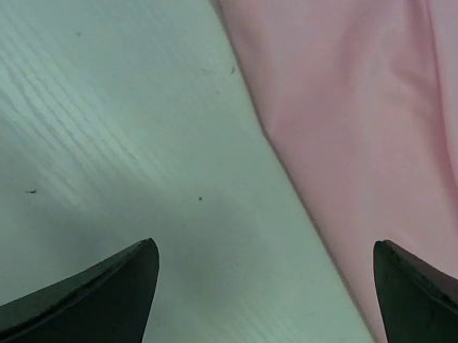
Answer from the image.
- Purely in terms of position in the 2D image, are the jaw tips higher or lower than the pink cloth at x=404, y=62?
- In the 2D image, the jaw tips appear lower than the pink cloth at x=404, y=62.
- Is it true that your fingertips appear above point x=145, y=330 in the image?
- Yes.
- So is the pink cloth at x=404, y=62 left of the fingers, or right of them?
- Easy: right.
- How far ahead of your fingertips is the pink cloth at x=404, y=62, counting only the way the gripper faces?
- That'd be 6.8 in.
